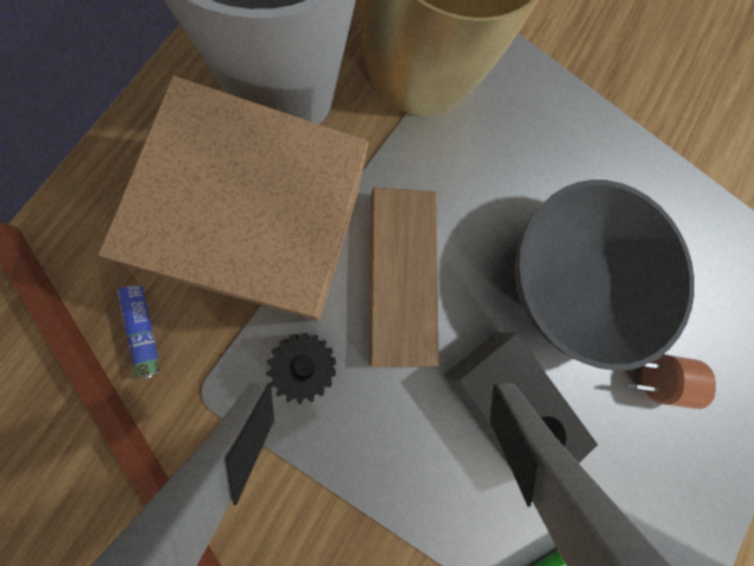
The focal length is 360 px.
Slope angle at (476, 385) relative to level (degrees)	0
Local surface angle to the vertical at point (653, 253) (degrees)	30
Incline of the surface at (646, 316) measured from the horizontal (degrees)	55
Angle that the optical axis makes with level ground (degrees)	79
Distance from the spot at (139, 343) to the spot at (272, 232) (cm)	9.3
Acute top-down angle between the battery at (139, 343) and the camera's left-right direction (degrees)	74
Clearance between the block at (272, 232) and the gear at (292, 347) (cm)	0.7
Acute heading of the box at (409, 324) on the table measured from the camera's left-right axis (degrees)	89
